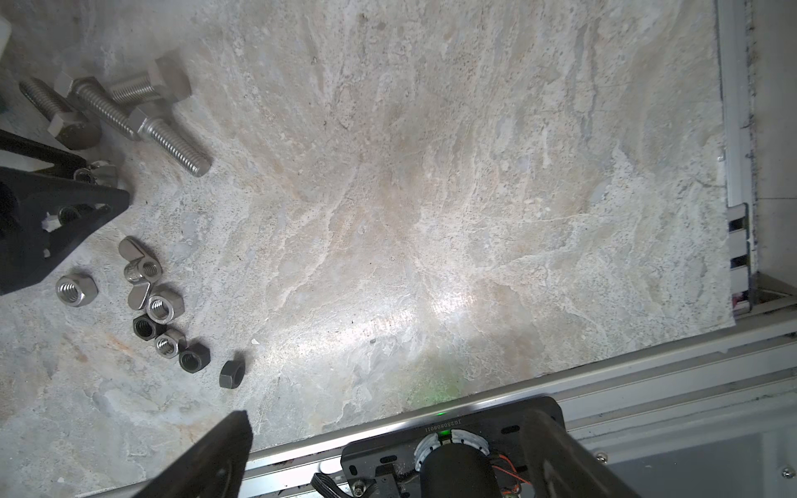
Is the black nut located at (195, 358) closer to the left or right edge of the photo? Left
If the photo is cropped starting at the upper edge, would the screw located at (73, 130) be removed before the black nut located at (195, 358)? Yes
To separate the black nut located at (195, 358) from the screw located at (73, 130) by inserting the gripper between them, on which side of the screw located at (73, 130) does it enter in the image, left or right? Right
Trimming one side off the image so that the screw located at (73, 130) stays in, which side goes, the right or left? Right
A scanner reads this picture one horizontal line at a time, beginning with the bottom line. Which of the black nut located at (195, 358) or the screw located at (73, 130) does it reach first? The black nut
